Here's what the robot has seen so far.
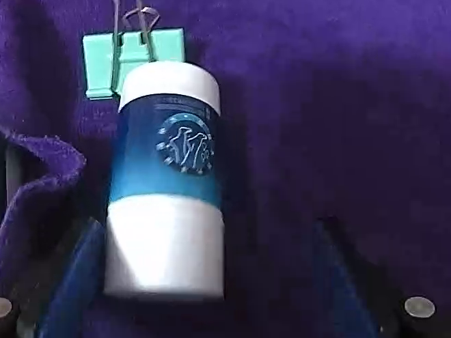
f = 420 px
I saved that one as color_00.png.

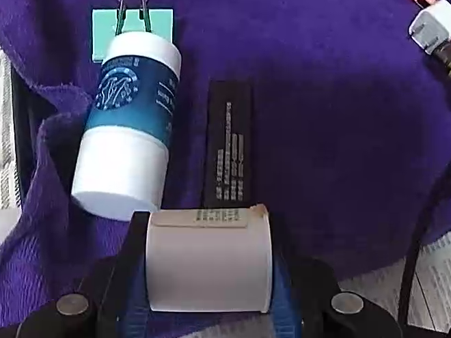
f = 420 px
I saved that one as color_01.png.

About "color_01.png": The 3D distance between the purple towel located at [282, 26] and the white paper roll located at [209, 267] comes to 17 centimetres.
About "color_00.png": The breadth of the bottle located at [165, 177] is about 3 centimetres.
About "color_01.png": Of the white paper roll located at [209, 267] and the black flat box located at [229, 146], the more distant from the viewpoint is the black flat box.
